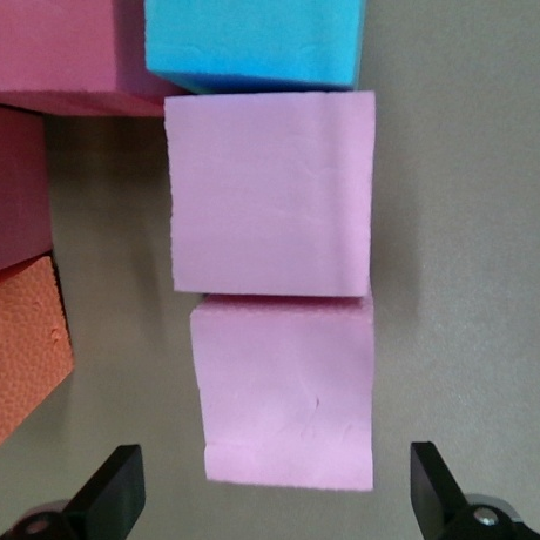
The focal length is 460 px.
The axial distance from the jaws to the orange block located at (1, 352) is 16 millimeters.
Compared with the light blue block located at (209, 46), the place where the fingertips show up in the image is lower.
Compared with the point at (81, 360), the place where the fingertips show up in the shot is lower.
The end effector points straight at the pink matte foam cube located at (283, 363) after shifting 3 millimeters to the right and 35 millimeters up.
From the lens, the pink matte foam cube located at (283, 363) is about 149 millimeters away.
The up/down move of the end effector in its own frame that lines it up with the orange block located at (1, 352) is 31 millimeters up.
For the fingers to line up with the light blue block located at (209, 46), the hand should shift 17 millimeters to the left.
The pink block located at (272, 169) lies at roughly 133 millimeters from the camera.
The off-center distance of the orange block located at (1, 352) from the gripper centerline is 108 millimeters to the left.
